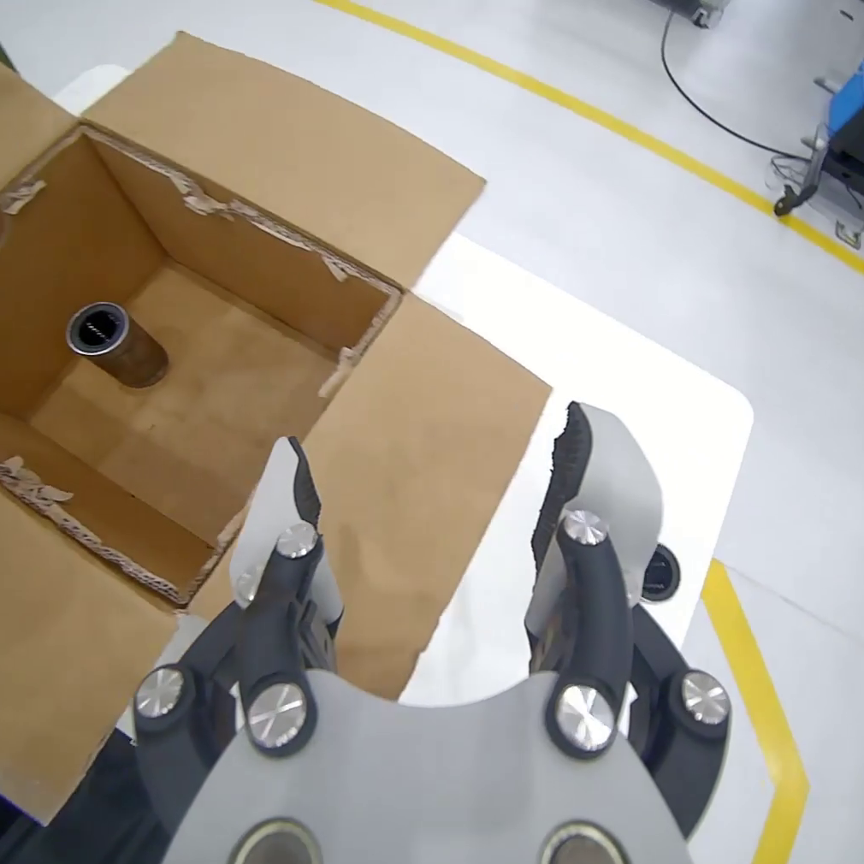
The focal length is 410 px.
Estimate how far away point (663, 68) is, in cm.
169.5
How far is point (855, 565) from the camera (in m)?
1.097
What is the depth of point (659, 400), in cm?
45.1
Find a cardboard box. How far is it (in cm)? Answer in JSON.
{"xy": [263, 224], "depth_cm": 28.6}
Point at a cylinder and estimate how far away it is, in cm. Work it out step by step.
Location: (104, 334)
Edge pixels: (103, 369), (134, 321)
Apparent size = sqrt((134 - 103)^2 + (369 - 321)^2) = 57 px
Actual size ≈ 4.9 cm
Depth = focal length * actual size / apparent size = 410 * 4.9 / 57 = 35.2 cm
